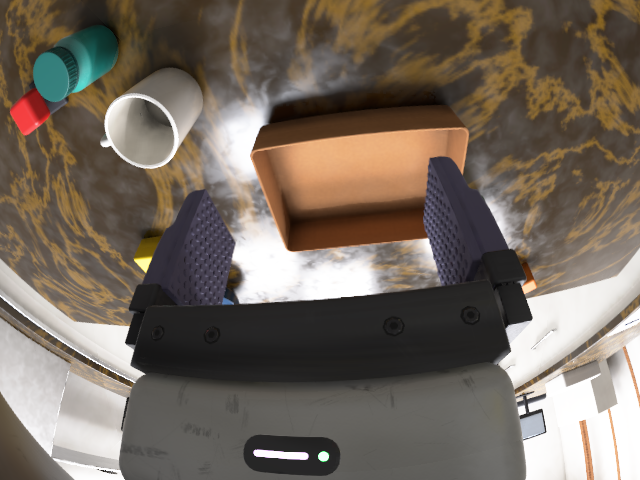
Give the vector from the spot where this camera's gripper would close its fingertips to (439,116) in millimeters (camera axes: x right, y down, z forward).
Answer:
(127, -115, 148)

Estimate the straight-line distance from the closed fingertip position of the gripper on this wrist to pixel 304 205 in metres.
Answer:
0.293

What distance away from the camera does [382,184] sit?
39.0 centimetres

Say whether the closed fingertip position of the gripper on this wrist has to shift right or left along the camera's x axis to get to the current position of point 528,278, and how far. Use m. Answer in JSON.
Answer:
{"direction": "right", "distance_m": 0.435}

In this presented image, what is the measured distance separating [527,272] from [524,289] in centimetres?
3.8

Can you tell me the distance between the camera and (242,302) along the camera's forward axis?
2.133 ft

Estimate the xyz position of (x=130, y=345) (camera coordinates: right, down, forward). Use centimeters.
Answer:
(-6.0, 3.4, 7.7)

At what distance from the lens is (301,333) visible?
6.4 centimetres

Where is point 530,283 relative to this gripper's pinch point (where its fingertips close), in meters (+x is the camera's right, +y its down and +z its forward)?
(0.440, 0.107, 0.376)

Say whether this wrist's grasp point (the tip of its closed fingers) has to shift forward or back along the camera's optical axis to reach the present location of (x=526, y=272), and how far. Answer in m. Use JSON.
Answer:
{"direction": "forward", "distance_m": 0.387}

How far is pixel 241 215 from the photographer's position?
0.442 metres

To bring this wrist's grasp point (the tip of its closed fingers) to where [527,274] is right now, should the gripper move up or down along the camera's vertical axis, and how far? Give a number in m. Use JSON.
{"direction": "down", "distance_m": 0.088}

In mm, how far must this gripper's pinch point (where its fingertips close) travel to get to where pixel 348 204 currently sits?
293

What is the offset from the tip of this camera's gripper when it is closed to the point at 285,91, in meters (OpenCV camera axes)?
(-0.038, -0.147, 0.166)

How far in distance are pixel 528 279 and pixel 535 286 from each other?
0.123 feet

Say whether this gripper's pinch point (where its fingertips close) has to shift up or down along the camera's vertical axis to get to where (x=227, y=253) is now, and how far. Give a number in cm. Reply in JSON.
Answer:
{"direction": "down", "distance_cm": 2.3}

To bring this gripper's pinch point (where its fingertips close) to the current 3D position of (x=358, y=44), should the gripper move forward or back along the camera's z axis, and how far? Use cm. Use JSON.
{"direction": "forward", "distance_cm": 12.4}

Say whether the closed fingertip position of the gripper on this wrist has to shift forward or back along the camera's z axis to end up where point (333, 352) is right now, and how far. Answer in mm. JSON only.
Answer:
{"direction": "back", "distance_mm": 71}

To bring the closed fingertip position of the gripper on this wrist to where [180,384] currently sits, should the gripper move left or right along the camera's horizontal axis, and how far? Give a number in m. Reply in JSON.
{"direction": "left", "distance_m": 0.033}
